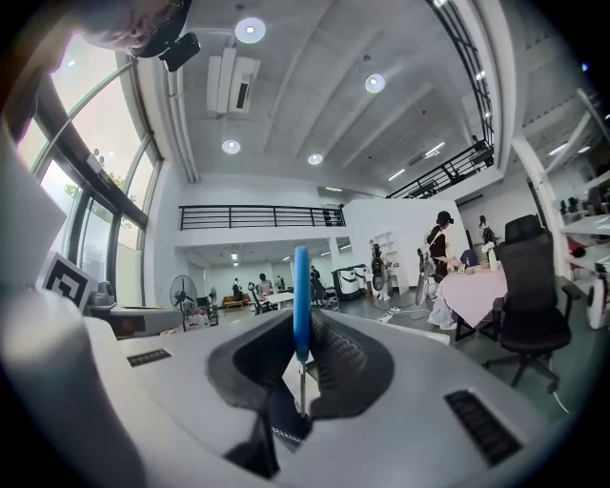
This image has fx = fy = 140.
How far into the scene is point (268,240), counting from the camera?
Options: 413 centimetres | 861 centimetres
413 centimetres
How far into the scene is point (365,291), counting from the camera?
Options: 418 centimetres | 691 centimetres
418 centimetres
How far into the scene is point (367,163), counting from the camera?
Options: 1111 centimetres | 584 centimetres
584 centimetres
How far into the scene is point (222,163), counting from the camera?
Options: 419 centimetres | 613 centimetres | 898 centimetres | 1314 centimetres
419 centimetres
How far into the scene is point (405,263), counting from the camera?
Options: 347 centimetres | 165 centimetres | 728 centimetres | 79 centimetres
347 centimetres
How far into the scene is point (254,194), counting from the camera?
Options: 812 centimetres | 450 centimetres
450 centimetres
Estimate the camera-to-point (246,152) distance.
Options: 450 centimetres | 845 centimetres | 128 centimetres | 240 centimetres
450 centimetres
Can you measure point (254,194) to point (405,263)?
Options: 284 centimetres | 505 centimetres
505 centimetres
